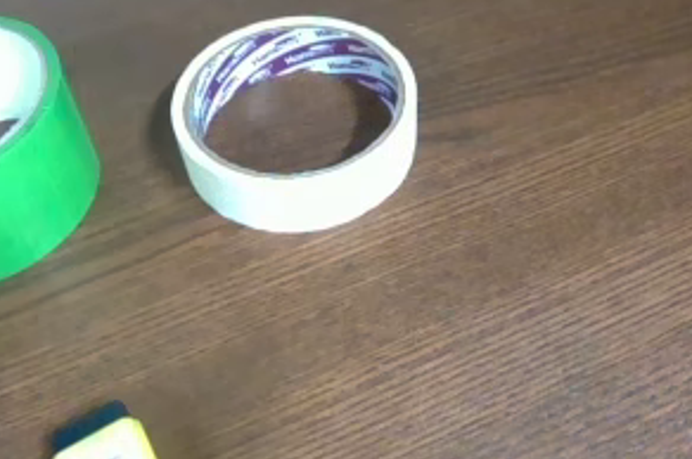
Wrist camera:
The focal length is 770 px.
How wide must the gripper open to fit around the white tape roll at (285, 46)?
8.6cm
